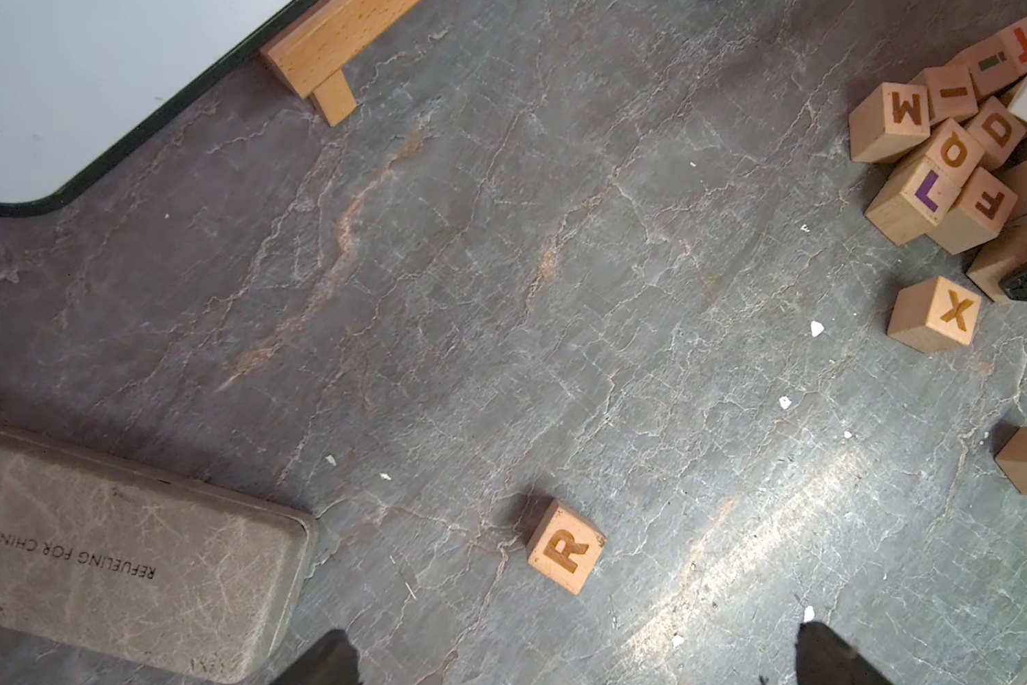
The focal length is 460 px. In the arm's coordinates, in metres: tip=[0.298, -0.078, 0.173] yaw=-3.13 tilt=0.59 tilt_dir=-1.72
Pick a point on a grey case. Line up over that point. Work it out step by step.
Grey case: at (98, 547)
Where the gripper would land: (547, 528)
Gap right in the image: about -0.197 m
Gap up in the image: about -0.003 m
Image right, in the arm's axes = (cos(yaw), sin(yaw)) = (cos(-3.13), sin(-3.13)) = (-1.000, -0.012)
Image up, in the arm's axes = (-sin(yaw), cos(yaw)) = (0.012, -1.000)
Move = gap right * image right + gap up * image up = -0.197 * (-1.000, -0.012) + (-0.003) * (0.012, -1.000) = (0.197, 0.005) m
Goal = tip + move = (0.298, -0.078) + (0.197, 0.005) = (0.495, -0.073) m
Distance to move = sqrt(0.197^2 + 0.005^2) = 0.197 m
Lined up already (within 0.02 m)? 0.197 >= 0.02, so no
